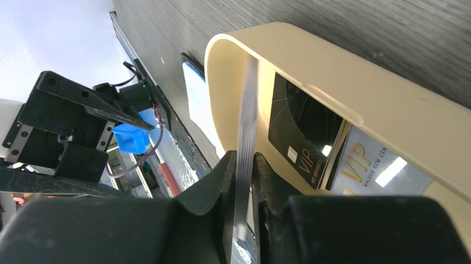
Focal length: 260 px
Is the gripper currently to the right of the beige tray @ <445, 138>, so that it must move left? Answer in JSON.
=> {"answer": false}
